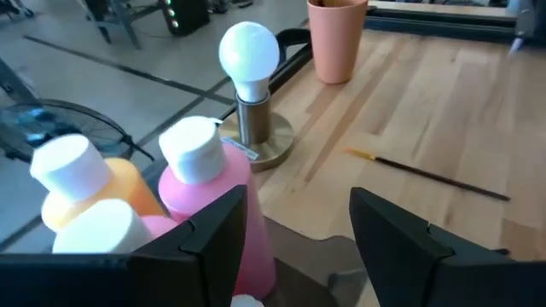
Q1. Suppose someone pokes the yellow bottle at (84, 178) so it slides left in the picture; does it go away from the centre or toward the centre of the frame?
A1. away from the centre

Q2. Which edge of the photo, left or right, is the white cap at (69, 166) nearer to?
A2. left

